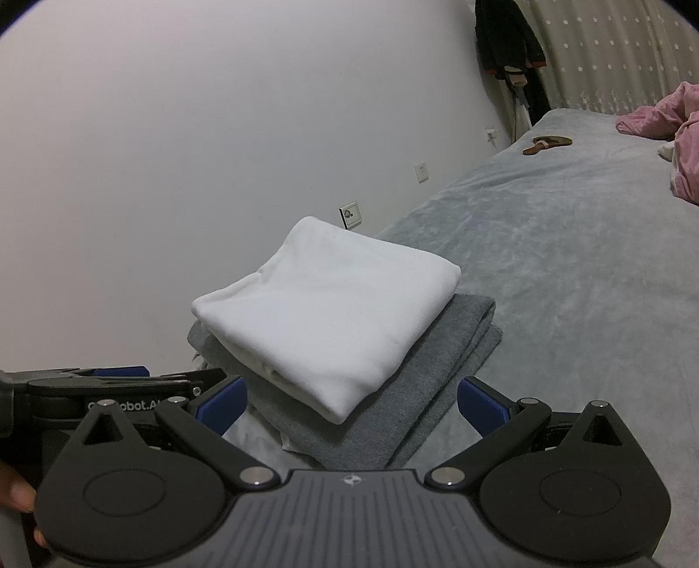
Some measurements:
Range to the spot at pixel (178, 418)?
Somewhere near 2.8 inches.
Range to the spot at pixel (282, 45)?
Somewhere near 35.9 inches.
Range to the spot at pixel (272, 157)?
Somewhere near 39.8 inches.
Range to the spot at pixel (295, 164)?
Somewhere near 42.3 inches.
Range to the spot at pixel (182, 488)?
Somewhere near 1.8 inches.
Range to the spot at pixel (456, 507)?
Somewhere near 1.8 inches.
